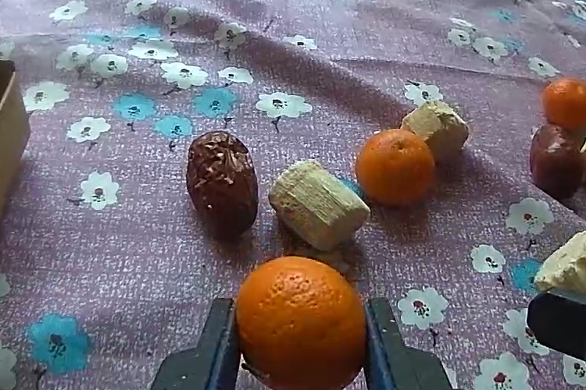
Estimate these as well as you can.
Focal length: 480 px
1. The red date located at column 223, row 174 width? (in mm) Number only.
28
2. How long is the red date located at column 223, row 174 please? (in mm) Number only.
44
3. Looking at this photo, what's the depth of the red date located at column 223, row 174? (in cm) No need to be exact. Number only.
18
